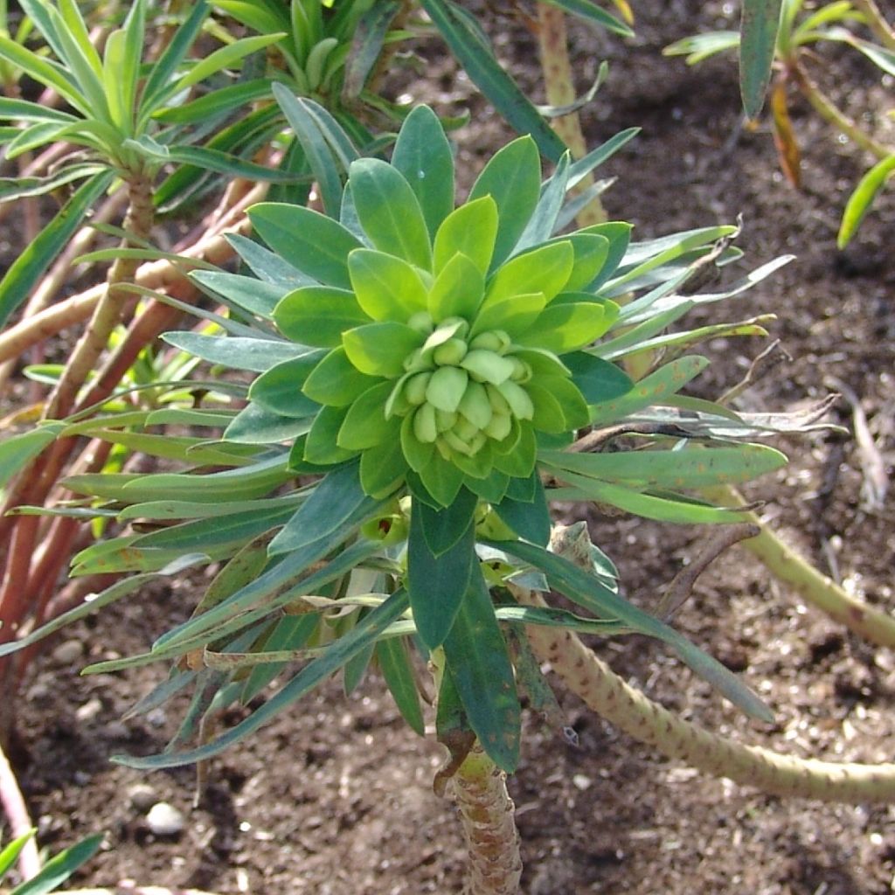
Distance of the green leaf in background at (635, 621) from the lens? The depth is 44.0cm.
So which is further, the narrow green leaf at (485, 674) or the spot at pixel (85, 91)? The spot at pixel (85, 91) is further.
Please verify whether the lens is less than 20cm from the rosette of leaves at (435, 327). Return a boolean. False
